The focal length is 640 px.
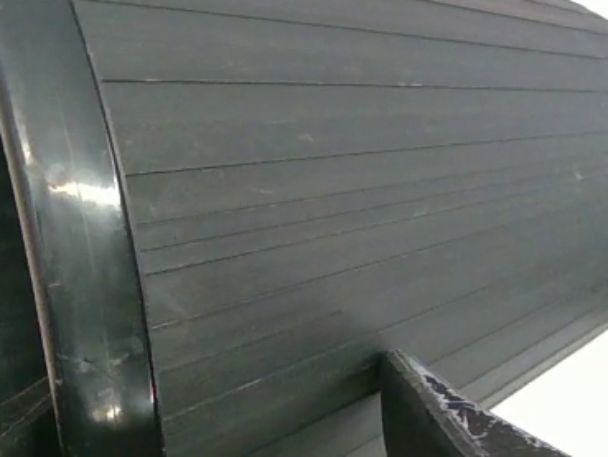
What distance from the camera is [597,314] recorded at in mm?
226

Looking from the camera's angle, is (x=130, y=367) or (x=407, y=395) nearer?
(x=130, y=367)

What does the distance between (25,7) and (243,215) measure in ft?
0.149

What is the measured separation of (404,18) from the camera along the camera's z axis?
15.6cm

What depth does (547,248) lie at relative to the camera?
185 mm

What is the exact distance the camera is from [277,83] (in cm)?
12.1

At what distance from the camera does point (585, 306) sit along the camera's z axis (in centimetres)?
21.4

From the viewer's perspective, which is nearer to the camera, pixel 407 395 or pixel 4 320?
pixel 407 395

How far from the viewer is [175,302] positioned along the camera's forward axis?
0.100m

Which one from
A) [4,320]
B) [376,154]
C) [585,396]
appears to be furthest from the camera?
[585,396]

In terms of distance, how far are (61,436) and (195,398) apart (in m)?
0.022

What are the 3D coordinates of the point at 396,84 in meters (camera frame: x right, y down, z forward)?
(0.020, -0.032, 0.145)

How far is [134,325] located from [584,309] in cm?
17.1

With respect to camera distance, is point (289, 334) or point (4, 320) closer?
point (289, 334)

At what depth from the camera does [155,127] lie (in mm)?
101

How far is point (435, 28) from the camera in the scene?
0.539ft

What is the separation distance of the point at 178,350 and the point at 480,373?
3.79 inches

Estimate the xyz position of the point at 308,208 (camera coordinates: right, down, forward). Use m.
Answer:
(0.001, -0.004, 0.120)

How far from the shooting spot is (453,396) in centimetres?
11.1

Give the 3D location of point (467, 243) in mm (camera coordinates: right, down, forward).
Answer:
(39, 4, 156)

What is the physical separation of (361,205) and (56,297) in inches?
2.59

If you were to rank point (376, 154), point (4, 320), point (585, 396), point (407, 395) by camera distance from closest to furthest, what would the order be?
point (407, 395) → point (376, 154) → point (4, 320) → point (585, 396)
